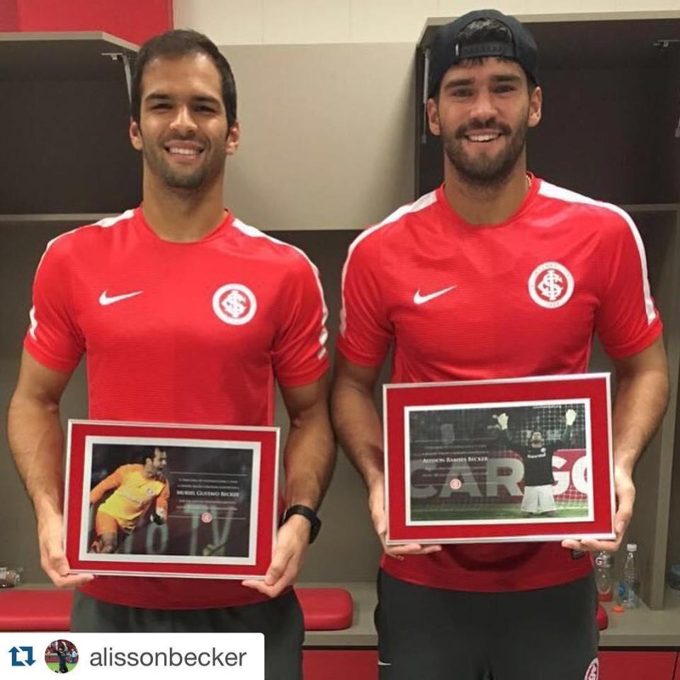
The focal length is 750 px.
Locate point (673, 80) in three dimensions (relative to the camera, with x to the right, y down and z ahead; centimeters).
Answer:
(91, -71, 204)

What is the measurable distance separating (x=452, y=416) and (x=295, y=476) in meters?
0.33

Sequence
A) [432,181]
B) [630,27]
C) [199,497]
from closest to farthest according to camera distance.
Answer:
[199,497], [630,27], [432,181]

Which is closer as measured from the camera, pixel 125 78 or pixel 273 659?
pixel 273 659

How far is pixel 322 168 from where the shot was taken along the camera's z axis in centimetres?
196

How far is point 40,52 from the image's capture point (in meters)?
1.89

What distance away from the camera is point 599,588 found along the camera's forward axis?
222cm

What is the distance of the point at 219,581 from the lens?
50.5 inches

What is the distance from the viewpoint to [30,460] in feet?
4.42

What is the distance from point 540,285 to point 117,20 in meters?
1.43

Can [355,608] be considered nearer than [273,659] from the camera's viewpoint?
No

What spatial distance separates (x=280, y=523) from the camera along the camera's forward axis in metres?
1.35

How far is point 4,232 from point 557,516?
1.88 m

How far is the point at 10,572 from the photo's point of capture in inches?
93.6

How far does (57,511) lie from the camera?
1.30 meters

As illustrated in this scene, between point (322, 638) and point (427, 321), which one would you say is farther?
point (322, 638)

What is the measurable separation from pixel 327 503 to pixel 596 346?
3.20 feet

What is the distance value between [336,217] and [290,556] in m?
1.00

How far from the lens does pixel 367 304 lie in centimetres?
140

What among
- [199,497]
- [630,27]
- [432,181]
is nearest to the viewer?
[199,497]

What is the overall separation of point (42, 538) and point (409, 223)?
845 mm

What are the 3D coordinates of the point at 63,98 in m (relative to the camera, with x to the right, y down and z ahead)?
(-0.82, -0.71, 2.22)

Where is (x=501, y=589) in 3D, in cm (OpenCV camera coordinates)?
(28, 44, 131)
